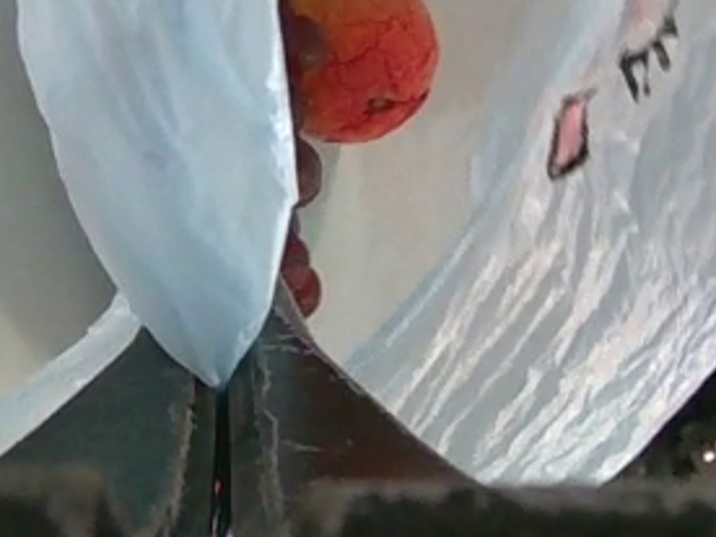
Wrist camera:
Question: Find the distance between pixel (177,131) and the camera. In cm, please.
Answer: approx. 12 centimeters

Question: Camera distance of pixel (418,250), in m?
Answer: approx. 0.45 meters

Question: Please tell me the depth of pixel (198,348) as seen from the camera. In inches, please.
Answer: approx. 4 inches

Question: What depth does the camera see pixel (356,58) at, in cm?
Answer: approx. 37 centimeters

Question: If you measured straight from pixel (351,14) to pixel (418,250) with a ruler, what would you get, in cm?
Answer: approx. 12 centimeters

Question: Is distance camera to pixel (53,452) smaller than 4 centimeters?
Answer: no

